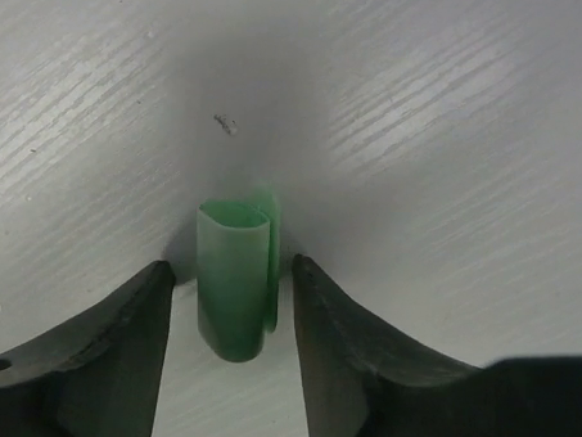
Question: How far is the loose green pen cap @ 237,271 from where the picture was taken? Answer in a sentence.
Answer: That's 5.1 inches.

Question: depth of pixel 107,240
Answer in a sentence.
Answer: I'd estimate 5.6 inches.

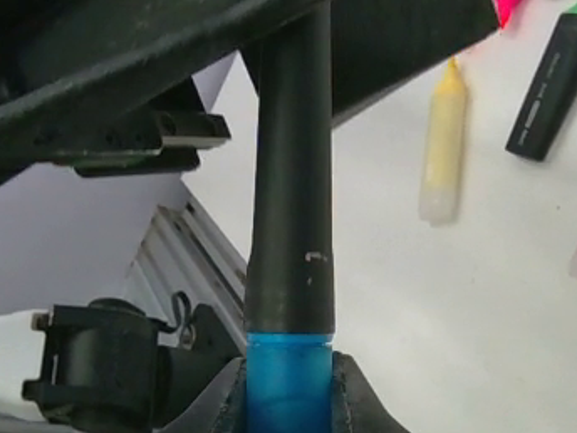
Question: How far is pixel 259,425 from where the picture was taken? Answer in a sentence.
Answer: That's 4.5 inches.

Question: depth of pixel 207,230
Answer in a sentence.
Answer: I'd estimate 25.8 inches.

